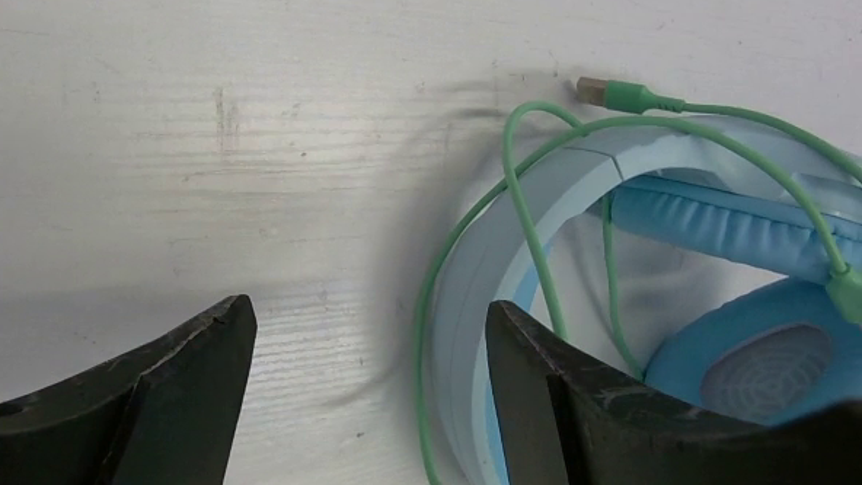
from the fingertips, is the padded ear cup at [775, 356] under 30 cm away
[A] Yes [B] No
A
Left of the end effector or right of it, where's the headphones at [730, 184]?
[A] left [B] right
B
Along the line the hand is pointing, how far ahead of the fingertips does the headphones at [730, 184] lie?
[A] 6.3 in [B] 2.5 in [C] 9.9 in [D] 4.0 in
B
